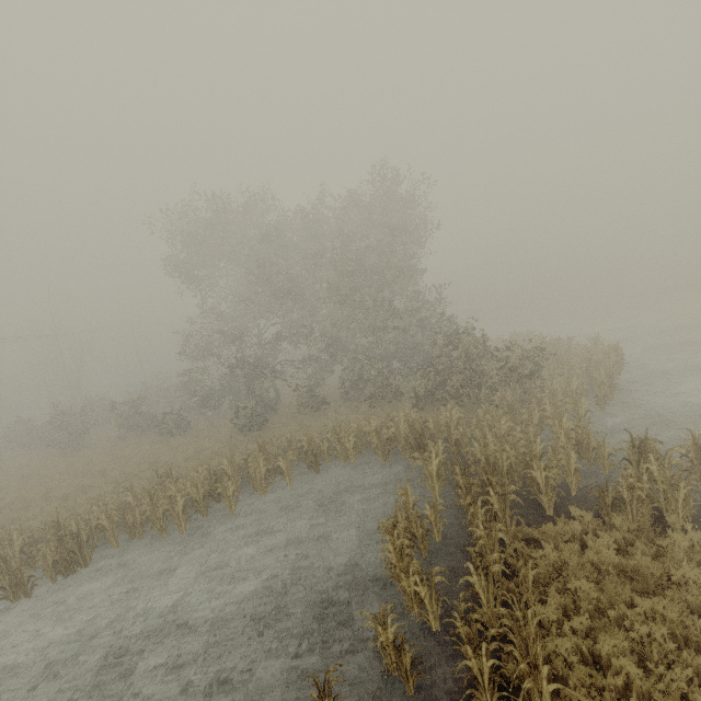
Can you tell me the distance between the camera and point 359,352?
25625 mm

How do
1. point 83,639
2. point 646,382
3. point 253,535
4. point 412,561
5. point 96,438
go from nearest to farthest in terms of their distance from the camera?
point 412,561
point 83,639
point 253,535
point 646,382
point 96,438

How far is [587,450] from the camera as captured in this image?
11922mm

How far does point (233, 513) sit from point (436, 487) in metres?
7.96

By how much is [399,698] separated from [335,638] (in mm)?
1877

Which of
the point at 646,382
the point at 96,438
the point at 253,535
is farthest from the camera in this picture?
the point at 96,438

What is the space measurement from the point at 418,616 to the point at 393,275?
67.5ft

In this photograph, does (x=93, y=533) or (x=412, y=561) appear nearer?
(x=412, y=561)

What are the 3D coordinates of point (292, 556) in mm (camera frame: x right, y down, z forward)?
(-1746, 6268, 10641)

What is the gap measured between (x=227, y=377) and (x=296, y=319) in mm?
9237

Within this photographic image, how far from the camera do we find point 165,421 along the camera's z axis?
86.3 feet

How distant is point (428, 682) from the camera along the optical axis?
634cm

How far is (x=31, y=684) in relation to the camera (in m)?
8.16

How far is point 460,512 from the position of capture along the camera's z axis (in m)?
11.0

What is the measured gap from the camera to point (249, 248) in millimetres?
25078

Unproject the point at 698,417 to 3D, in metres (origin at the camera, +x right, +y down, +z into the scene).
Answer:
(13.83, 2.68, 13.94)

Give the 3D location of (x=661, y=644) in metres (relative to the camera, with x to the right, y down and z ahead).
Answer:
(5.29, 5.01, 5.97)

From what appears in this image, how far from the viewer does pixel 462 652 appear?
643cm

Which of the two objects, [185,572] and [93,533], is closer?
[185,572]

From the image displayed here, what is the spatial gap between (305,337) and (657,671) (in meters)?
21.6

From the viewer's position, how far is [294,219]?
1129 inches

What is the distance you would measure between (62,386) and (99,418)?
9347 millimetres

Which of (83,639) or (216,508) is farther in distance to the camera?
(216,508)
